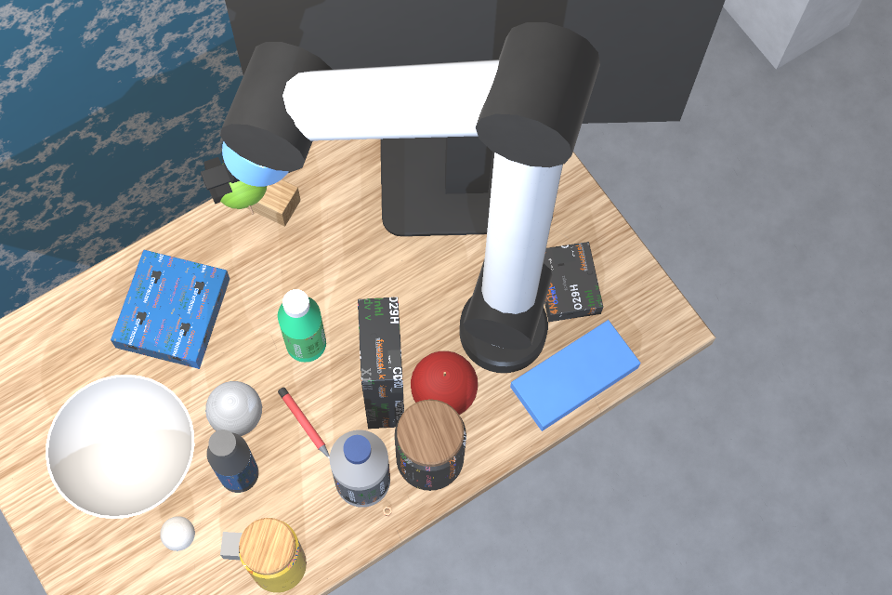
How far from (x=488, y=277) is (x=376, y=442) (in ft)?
0.74

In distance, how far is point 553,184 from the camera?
1.23 meters

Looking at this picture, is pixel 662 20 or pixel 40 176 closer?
pixel 662 20

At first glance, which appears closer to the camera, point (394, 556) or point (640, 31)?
point (640, 31)

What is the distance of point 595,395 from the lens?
1.65m

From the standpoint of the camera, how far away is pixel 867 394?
8.519 feet

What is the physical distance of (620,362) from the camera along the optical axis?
1.65 m

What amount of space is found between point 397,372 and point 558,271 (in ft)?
1.04

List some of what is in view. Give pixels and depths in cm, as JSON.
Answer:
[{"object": "bottle", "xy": [301, 326], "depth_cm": 155.7}]

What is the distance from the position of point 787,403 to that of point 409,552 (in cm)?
77.8

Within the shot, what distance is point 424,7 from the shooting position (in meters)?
1.38

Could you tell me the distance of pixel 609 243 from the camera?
5.662ft

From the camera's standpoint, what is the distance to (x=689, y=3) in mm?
1386

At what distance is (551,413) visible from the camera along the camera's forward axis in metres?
1.62

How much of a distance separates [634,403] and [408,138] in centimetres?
100.4

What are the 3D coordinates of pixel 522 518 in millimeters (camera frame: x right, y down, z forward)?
(142, 409, 2501)

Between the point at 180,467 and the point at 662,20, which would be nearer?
the point at 662,20

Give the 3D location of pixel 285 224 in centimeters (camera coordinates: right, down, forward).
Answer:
(-20.5, -9.3, 172.4)
